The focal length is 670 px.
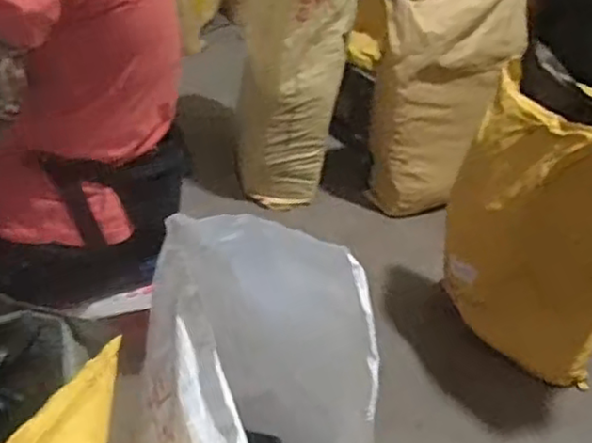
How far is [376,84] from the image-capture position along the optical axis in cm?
173.7

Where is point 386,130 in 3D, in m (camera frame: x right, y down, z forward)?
(0.231, -0.235, 1.716)

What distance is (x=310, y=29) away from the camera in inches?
60.21

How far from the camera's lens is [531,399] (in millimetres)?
1414

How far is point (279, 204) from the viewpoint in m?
1.824

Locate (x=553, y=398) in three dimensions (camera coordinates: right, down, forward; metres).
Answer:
(0.532, 0.366, 1.409)

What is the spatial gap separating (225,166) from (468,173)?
0.737m

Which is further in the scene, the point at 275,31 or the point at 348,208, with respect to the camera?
the point at 348,208

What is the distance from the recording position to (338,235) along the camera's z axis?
71.12 inches

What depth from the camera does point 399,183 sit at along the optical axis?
1751 mm

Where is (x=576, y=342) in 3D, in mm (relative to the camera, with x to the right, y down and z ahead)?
(554, 240, 1350)

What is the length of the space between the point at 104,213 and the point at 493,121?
79.8cm

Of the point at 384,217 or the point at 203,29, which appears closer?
the point at 384,217

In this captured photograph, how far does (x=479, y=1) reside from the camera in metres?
1.570

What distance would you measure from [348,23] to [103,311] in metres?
1.042

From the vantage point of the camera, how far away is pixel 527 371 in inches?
56.12

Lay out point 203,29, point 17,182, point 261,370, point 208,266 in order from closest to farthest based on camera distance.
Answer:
1. point 17,182
2. point 208,266
3. point 261,370
4. point 203,29

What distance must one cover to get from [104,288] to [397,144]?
105.2cm

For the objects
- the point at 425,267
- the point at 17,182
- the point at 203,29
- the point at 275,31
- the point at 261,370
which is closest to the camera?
the point at 17,182

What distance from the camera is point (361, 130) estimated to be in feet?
6.802

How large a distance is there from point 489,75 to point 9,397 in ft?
4.484

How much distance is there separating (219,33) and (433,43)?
138.0cm

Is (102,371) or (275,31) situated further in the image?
(275,31)
